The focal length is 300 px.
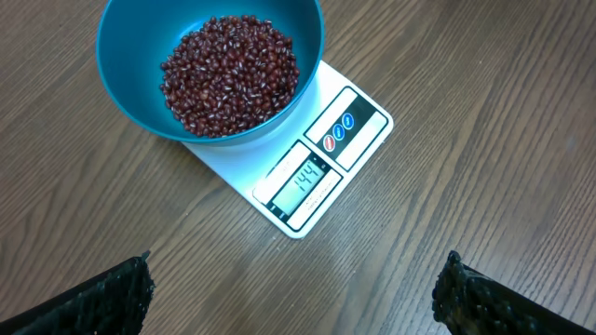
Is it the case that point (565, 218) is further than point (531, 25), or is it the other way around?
point (531, 25)

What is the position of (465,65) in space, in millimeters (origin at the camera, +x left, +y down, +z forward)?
(-179, -111, 324)

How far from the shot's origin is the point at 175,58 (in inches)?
11.00

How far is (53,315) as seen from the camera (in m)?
0.06

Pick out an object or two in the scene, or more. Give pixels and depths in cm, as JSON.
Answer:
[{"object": "white scale", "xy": [358, 140], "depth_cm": 28.9}]

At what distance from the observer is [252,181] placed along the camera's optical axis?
27.7 centimetres

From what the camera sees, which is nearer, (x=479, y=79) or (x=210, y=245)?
(x=210, y=245)

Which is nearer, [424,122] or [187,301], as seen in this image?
[187,301]

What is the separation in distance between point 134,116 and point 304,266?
0.19 meters

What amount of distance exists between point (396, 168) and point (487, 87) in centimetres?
13.5

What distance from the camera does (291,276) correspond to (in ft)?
0.91

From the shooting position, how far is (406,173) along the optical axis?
29.8 centimetres

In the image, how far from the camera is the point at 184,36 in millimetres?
283

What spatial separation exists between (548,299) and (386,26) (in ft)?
1.02

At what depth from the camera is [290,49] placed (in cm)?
27.5

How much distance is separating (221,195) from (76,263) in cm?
14.9

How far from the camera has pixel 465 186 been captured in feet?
0.97

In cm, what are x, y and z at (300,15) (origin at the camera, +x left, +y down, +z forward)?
(-0.1, -12.9, 25.3)
